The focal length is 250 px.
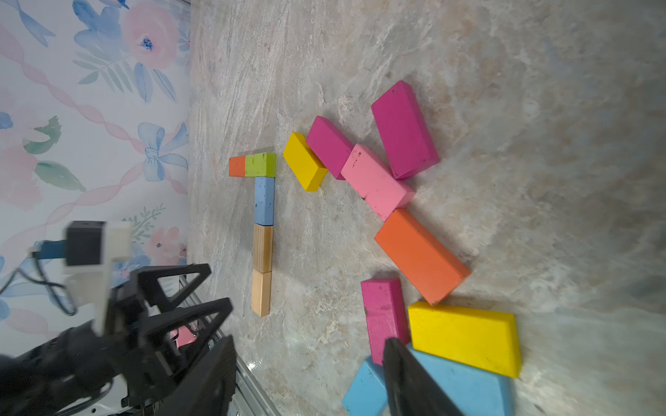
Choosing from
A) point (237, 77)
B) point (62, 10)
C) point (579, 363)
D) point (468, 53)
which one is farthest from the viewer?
point (62, 10)

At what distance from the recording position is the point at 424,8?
0.19 metres

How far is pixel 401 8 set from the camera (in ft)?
0.66

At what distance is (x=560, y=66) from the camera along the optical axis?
0.14m

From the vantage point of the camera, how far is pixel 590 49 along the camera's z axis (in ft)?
0.43

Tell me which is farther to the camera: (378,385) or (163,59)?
(163,59)

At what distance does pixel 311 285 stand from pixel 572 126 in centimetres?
23.6

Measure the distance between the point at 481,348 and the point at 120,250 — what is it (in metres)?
0.28

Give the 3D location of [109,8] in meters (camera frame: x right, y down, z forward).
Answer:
(-0.522, -0.437, 0.535)

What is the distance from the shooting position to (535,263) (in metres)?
0.14

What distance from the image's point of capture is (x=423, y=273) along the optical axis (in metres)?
0.17

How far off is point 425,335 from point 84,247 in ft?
0.91

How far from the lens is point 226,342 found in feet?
0.28

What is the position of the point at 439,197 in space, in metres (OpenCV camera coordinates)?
(0.073, -0.007, 0.179)

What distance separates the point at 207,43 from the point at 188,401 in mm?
619

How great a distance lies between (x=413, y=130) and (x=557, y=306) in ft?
0.40

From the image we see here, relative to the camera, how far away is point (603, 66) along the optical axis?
0.13 meters

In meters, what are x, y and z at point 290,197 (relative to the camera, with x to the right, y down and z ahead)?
(-0.055, -0.012, 0.303)

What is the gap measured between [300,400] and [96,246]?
10.48 inches

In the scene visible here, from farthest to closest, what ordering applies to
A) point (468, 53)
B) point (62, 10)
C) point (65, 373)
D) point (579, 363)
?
point (62, 10) > point (65, 373) > point (468, 53) > point (579, 363)

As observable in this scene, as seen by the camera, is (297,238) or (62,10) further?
(62,10)

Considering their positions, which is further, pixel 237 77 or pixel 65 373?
pixel 237 77

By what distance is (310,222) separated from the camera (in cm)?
27.8
